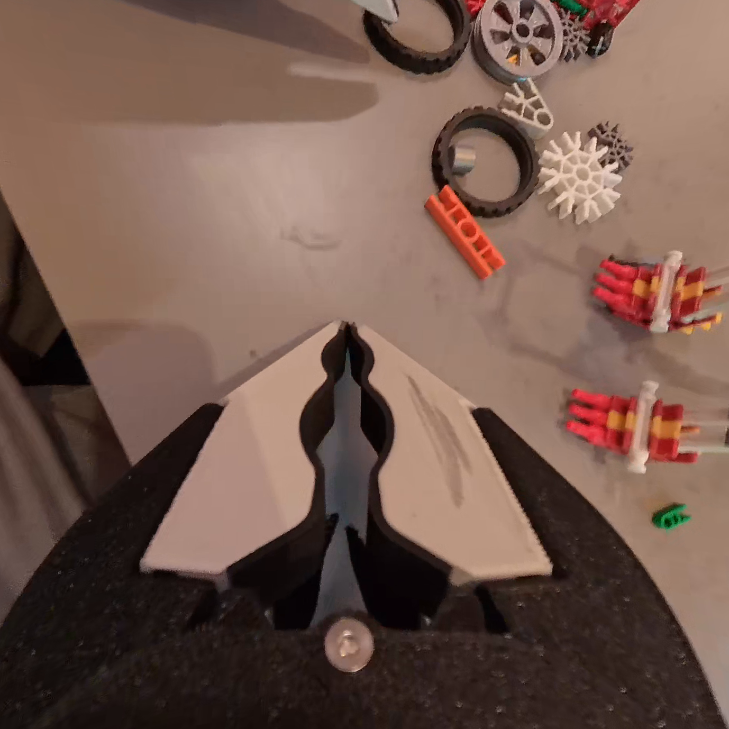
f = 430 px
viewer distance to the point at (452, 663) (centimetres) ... 5
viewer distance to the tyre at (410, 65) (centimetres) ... 17
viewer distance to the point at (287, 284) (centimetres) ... 15
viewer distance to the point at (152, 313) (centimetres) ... 14
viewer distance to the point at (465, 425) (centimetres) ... 9
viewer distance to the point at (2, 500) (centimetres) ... 19
